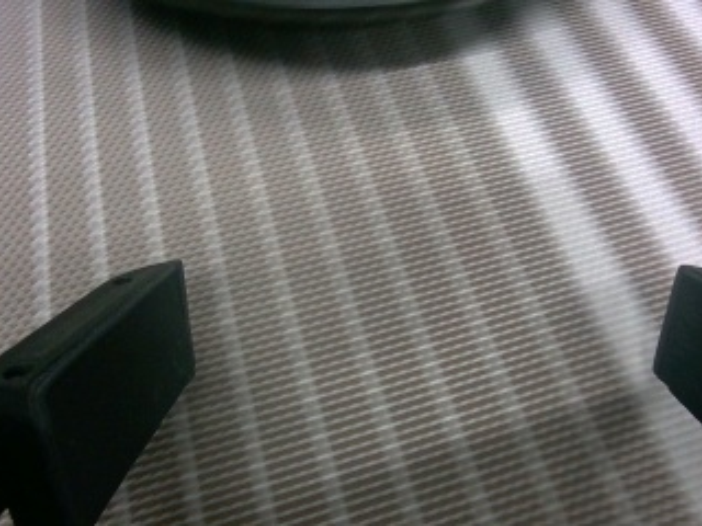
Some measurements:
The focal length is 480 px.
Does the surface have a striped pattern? Yes, it does.
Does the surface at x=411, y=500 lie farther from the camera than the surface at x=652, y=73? no
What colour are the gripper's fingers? Black
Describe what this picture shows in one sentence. A close view of a striped woven surface, with two dark gripper fingers at the sides and the curved edge of a dark object at the top.
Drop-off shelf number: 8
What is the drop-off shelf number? 8
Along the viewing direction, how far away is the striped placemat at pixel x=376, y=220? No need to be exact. The camera is 0.14m from the striped placemat at pixel x=376, y=220.
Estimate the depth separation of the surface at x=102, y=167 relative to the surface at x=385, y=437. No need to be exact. About 0.04m.
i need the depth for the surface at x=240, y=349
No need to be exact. Estimated at 0.13m.
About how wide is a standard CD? About 12 centimetres
